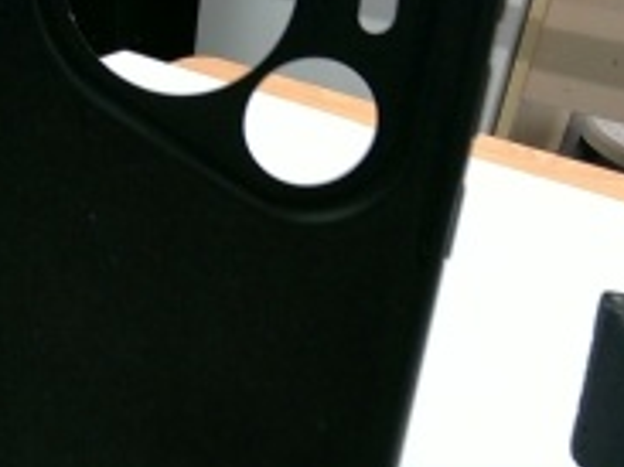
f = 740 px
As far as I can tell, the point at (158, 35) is 152.3 cm from the camera.
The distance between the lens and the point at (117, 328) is 8.7 cm.
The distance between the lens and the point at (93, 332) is 8.7 cm.
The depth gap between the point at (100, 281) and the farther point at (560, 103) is 142.2 cm.
